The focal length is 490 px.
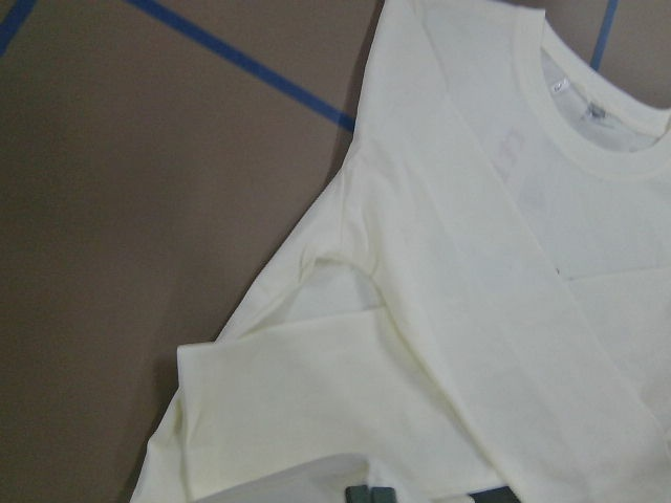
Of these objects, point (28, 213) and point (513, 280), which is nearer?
point (28, 213)

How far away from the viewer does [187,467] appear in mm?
291

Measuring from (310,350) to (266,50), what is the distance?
0.21 metres

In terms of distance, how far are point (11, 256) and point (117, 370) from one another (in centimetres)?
8.9

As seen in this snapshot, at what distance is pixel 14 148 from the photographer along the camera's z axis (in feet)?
0.93

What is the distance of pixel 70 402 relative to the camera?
27.7 centimetres

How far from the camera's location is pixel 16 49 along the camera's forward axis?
291 mm

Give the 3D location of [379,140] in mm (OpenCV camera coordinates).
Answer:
(32, -84, 361)

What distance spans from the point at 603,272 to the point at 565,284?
42mm

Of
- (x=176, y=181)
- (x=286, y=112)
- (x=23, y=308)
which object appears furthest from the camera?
(x=286, y=112)

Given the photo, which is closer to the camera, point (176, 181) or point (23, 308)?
point (23, 308)

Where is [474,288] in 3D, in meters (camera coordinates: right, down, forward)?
(0.105, 0.026, 0.370)

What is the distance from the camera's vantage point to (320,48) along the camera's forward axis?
0.36 m

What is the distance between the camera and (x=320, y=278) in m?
0.33

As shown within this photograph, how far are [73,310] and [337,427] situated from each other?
178 mm

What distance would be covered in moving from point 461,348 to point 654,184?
10.05 inches

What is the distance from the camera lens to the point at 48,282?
0.922 ft

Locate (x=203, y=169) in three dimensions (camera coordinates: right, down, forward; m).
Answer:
(-0.086, -0.056, 0.318)

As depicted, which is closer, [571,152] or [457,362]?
[457,362]

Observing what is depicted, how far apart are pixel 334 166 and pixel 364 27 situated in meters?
0.11

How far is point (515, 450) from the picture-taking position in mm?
365

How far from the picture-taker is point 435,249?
1.190 feet

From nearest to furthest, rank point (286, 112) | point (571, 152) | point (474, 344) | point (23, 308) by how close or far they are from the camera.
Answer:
point (23, 308) → point (286, 112) → point (474, 344) → point (571, 152)
